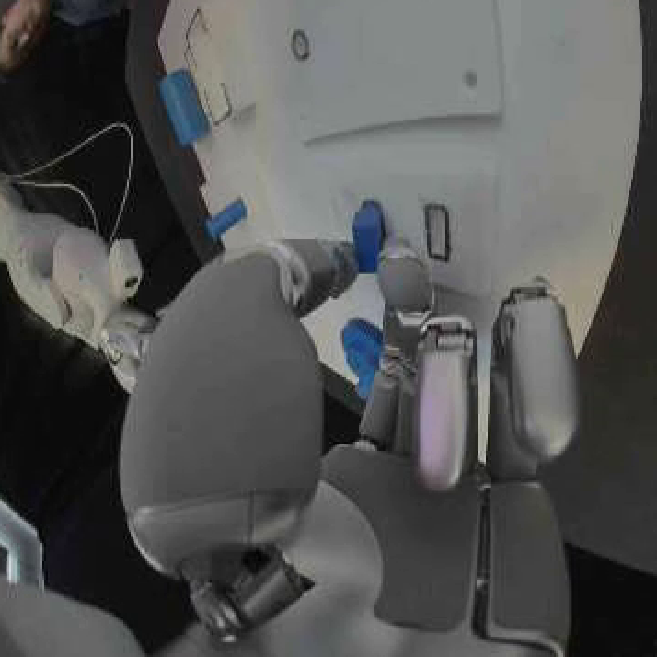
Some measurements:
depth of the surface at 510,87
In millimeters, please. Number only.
53
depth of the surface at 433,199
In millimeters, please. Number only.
96
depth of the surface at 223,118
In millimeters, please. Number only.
144
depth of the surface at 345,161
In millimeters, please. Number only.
122
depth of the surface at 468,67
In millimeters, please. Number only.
55
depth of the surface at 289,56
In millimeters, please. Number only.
98
